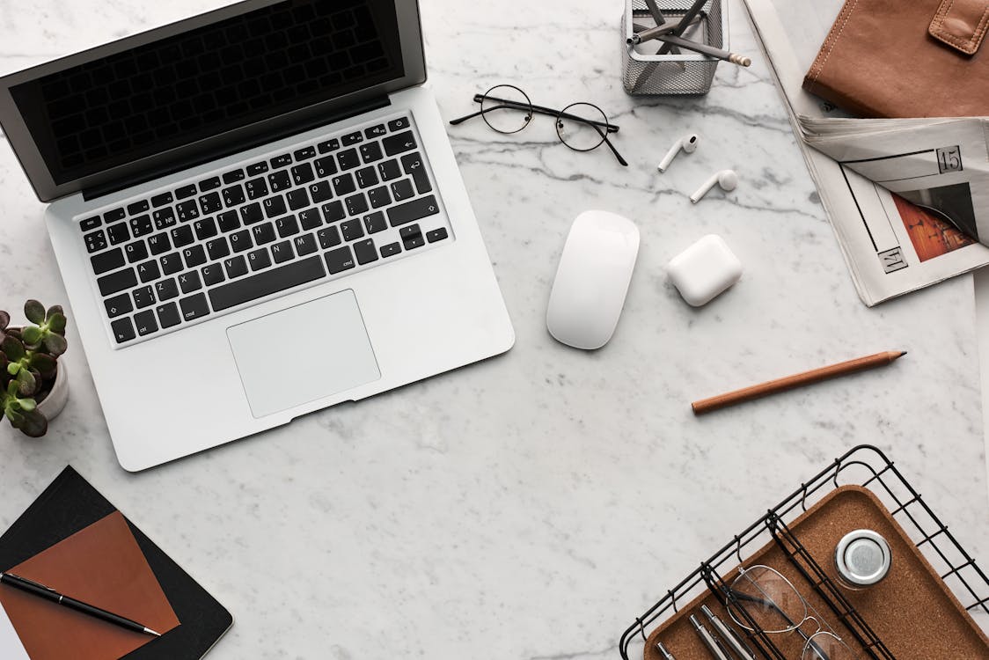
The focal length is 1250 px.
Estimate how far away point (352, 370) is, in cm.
98.5
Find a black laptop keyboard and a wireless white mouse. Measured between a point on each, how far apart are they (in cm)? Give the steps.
Black laptop keyboard: pixel (263, 231), depth ≈ 98.5 cm
Wireless white mouse: pixel (592, 279), depth ≈ 98.0 cm
Offset across the image ≈ 26.3 cm
Depth offset = 98.5 − 98.0 = 0.5 cm
Distance = √(offset across the image² + depth offset²) = √(26.3² + 0.5²) = 26.3 cm
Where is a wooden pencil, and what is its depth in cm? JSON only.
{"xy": [795, 380], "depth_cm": 99.8}
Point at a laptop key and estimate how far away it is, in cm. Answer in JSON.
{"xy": [266, 283], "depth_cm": 98.2}
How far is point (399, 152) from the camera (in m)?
0.995
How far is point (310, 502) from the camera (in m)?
0.986
